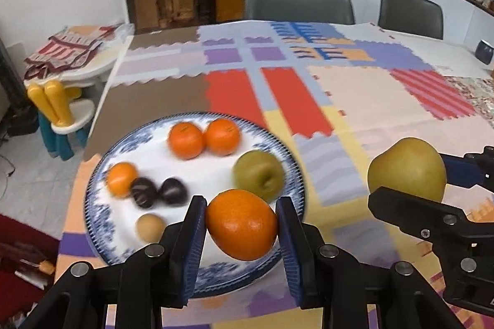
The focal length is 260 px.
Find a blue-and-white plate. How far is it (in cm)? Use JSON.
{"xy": [111, 219], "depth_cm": 21.0}
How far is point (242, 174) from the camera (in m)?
0.214
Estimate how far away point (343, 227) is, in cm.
22.1
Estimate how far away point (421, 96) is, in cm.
40.3
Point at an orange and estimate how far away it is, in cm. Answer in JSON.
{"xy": [240, 222], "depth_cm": 10.5}
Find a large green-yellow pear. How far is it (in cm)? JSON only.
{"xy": [411, 166], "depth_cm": 11.2}
